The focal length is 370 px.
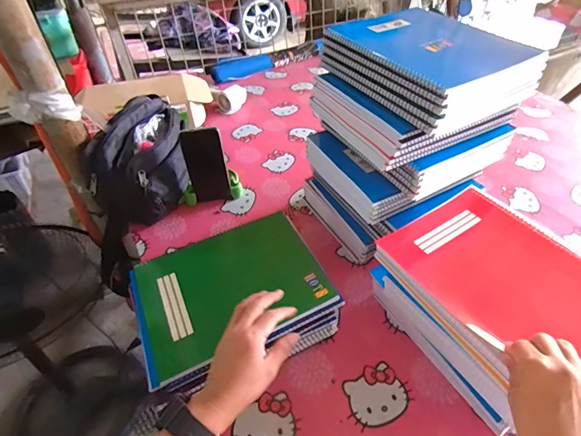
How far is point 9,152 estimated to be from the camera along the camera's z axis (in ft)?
4.73

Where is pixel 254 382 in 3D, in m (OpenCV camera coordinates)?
(-0.037, 0.174, 0.407)

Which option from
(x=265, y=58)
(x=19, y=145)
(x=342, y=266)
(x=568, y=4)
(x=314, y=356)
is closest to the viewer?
(x=314, y=356)

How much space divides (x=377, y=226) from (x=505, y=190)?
38.6cm

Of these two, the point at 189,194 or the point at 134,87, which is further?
the point at 134,87

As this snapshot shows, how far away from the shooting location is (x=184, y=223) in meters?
0.76

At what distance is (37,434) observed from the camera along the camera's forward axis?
1.31m

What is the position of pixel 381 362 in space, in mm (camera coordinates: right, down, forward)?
(133, 208, 539)

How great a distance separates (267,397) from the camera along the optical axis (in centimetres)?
52.0

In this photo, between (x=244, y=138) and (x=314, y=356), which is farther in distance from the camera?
(x=244, y=138)

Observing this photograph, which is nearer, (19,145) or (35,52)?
(35,52)

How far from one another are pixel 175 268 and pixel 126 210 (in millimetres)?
244

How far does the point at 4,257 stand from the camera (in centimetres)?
84.4

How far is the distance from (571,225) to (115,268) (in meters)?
1.00

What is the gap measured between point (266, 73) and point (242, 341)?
3.406 feet

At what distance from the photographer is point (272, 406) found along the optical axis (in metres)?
0.51

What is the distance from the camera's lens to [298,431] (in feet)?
1.60

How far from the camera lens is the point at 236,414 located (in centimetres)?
39.7

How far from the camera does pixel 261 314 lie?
1.471ft

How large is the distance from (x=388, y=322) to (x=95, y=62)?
3.637 ft

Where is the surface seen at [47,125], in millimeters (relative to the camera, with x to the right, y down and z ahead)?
(-405, -157, 650)

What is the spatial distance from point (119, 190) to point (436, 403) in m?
0.62

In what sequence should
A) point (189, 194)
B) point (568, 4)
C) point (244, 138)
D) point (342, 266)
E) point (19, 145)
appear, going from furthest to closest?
point (568, 4)
point (19, 145)
point (244, 138)
point (189, 194)
point (342, 266)
